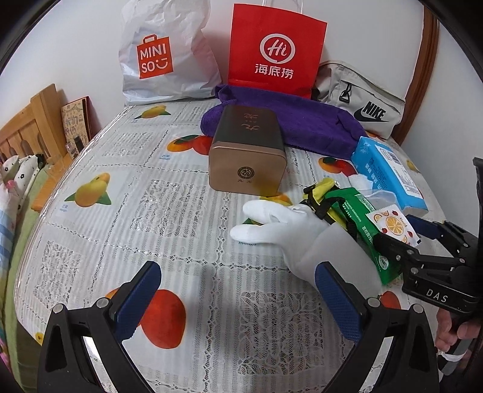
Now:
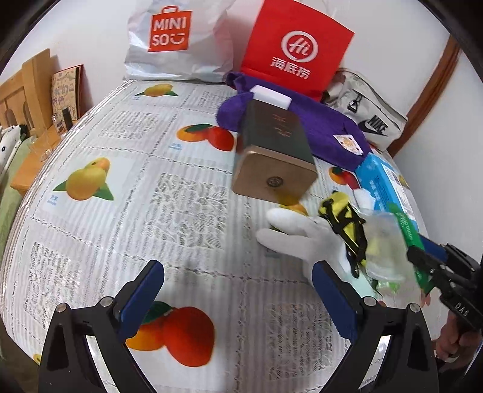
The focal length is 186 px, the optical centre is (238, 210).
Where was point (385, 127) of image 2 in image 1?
[382, 112]
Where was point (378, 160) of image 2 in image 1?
[371, 142]
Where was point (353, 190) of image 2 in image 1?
[348, 177]
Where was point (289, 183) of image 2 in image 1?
[261, 172]
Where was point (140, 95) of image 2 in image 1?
[138, 118]
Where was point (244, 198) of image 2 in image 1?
[223, 193]
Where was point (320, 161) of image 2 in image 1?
[309, 153]
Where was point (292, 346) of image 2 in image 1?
[270, 338]
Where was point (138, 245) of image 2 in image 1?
[126, 237]
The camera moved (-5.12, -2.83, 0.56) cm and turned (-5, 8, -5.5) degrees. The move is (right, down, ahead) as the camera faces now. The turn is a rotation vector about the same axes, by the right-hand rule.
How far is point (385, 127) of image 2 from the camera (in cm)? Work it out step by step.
Same point in image 1: (382, 112)
Lens distortion: too large to triangulate
Depth ≈ 40.4 cm
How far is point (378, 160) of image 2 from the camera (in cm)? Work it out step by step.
Same point in image 1: (371, 142)
Lens distortion: too large to triangulate
Depth ≈ 26.1 cm
